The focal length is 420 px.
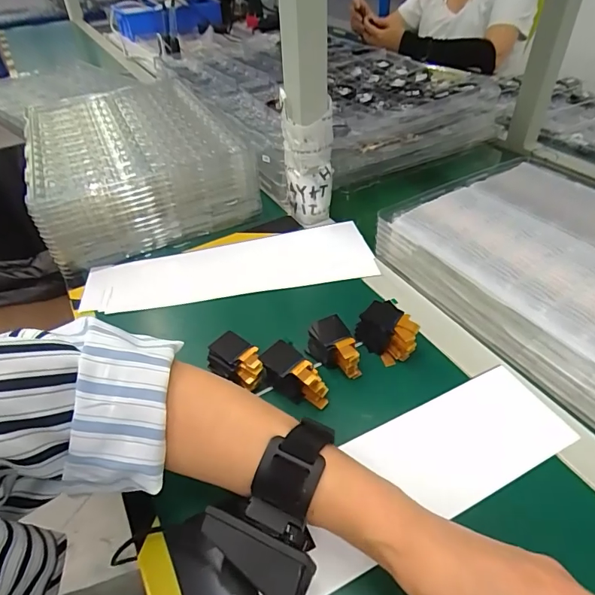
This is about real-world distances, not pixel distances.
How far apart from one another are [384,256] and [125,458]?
36.2 centimetres

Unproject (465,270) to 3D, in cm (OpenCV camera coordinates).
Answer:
(16.3, -2.6, 40.9)

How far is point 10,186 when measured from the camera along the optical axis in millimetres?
1187

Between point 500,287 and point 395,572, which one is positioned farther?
point 500,287

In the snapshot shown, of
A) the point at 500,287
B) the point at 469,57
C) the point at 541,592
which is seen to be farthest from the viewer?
the point at 469,57

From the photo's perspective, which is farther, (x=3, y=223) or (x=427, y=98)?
(x=3, y=223)

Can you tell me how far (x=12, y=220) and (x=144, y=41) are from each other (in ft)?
2.380

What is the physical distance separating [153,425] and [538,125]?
791mm

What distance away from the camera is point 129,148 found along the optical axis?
1.881 feet

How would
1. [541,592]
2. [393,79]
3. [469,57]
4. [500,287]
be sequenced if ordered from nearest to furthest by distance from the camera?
[541,592]
[500,287]
[393,79]
[469,57]

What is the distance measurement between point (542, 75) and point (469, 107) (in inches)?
4.67

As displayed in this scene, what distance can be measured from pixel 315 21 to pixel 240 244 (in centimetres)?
34.0

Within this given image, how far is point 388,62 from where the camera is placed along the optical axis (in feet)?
2.824

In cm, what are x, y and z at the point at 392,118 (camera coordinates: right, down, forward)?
(14.8, -28.0, 65.5)

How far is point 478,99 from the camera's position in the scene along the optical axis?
703 mm

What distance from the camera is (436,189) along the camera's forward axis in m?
0.534

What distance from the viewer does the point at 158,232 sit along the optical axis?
0.542 metres

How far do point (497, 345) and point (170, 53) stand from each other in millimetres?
1108

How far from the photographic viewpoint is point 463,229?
0.456 m

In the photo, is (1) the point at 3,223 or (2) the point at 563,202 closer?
(2) the point at 563,202

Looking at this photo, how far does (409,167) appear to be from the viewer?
0.678m

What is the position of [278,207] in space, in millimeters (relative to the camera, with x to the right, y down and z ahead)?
(-28, -135, 630)

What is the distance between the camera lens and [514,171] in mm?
553
